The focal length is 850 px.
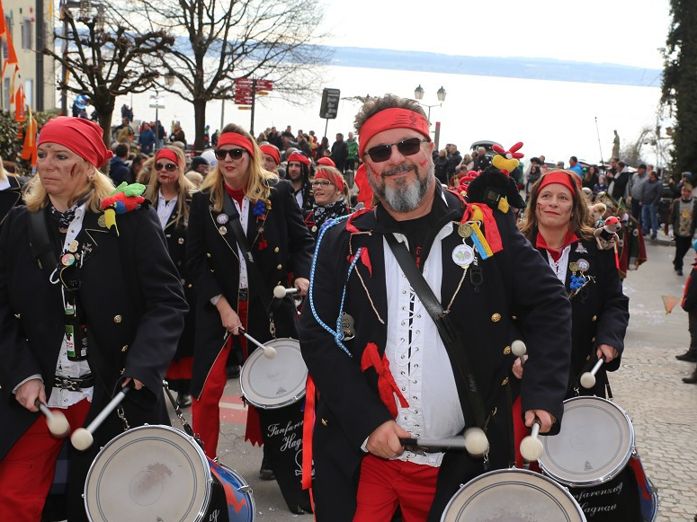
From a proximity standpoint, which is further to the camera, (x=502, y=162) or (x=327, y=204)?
(x=327, y=204)

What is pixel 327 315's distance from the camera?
320 cm

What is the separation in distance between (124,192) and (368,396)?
4.96 feet

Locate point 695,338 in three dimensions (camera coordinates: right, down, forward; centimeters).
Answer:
(409, 91, 992)

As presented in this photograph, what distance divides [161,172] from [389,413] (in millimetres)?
4802

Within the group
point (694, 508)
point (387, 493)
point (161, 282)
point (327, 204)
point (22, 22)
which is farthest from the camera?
point (22, 22)

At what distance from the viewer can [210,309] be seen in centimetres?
564

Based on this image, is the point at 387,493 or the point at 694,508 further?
the point at 694,508

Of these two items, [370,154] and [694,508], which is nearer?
[370,154]

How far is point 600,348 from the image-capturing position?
14.7 ft

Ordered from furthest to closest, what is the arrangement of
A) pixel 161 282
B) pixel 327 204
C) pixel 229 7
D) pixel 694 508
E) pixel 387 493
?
pixel 229 7, pixel 327 204, pixel 694 508, pixel 161 282, pixel 387 493

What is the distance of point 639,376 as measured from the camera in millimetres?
9248

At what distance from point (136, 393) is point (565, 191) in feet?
8.29

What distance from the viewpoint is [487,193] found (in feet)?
11.1

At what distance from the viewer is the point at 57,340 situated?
3618 mm

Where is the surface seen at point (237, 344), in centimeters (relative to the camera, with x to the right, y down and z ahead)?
(-74, 56, 575)

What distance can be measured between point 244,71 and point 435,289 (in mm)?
35996

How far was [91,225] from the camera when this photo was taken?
3.69m

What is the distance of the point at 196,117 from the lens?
34.7 metres

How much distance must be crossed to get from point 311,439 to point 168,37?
19.7 metres

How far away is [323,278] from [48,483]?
1529 millimetres

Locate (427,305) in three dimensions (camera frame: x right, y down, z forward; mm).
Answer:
(282, 157, 3024)

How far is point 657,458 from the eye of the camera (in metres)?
6.40
